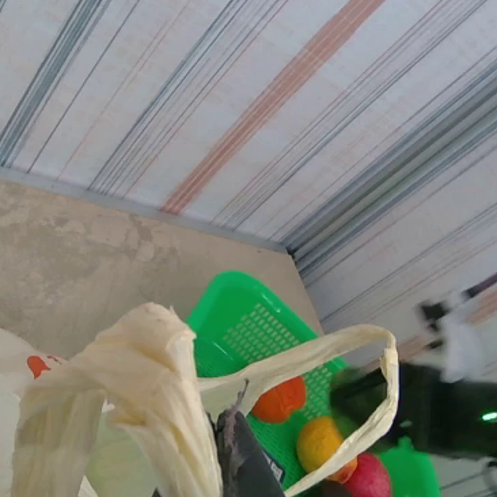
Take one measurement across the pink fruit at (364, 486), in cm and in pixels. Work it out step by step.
Real span ~ 4.9 cm
Edge pixels: (352, 494), (387, 473)
Span in pixels = sqrt((387 - 352)**2 + (494 - 473)**2) = 41 px
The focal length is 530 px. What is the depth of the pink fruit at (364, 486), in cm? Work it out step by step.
Depth = focal length * real span / span in pixels = 530 * 4.9 / 41 = 63.3 cm
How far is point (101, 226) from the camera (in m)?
0.669
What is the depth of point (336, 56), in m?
0.658
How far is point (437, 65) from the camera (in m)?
0.717
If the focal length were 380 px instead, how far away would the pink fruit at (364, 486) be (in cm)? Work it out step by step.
Depth = focal length * real span / span in pixels = 380 * 4.9 / 41 = 45.4 cm
